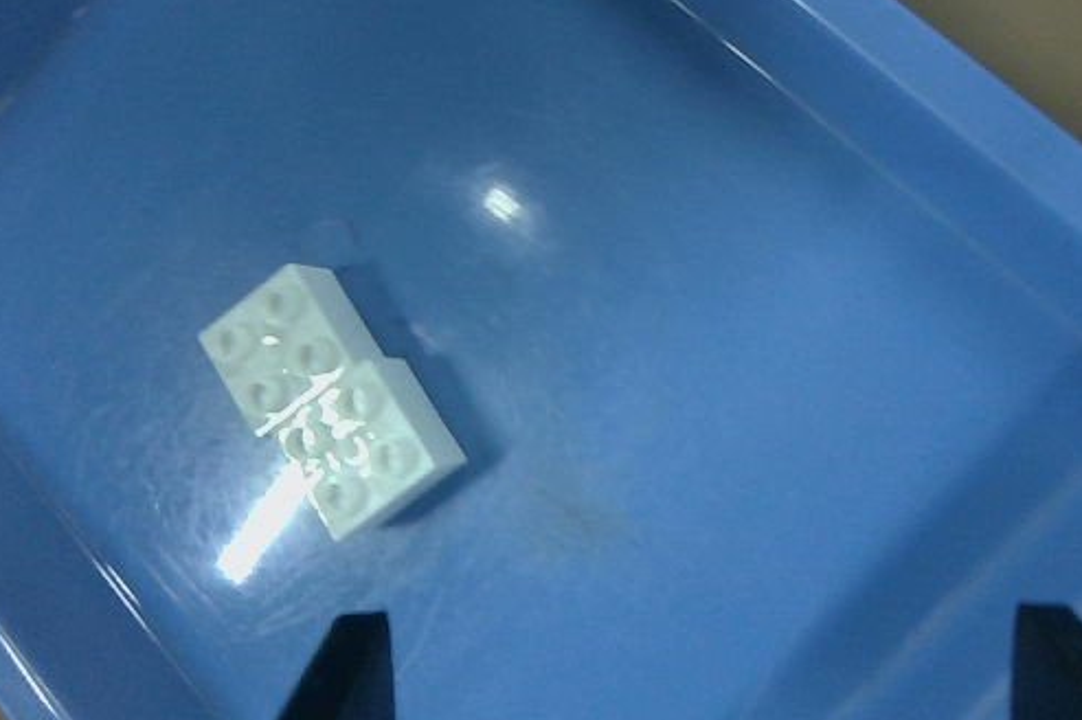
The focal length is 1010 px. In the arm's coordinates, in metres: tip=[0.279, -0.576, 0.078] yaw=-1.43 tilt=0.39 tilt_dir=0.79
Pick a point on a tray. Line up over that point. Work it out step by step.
Tray: pixel (819, 367)
Going straight down, the gripper lands at: (758, 588)
Error right in the image ≈ 0.017 m
Error up in the image ≈ 0.049 m
Image right, in the arm's axes = (cos(yaw), sin(yaw)) = (cos(-1.43), sin(-1.43)) = (0.140, -0.990)
Image up, in the arm's axes = (-sin(yaw), cos(yaw)) = (0.990, 0.140)
Move = error right × image right + error up × image up = 0.017 × (0.140, -0.990) + 0.049 × (0.990, 0.140) = (0.051, -0.010) m
New position = tip + move = (0.279, -0.576) + (0.051, -0.010) = (0.330, -0.586) m
Length of the move = √(0.051² + (-0.010)²) = 0.052 m
Already lined up (within 0.02 m)? 0.052 ≥ 0.02, so no
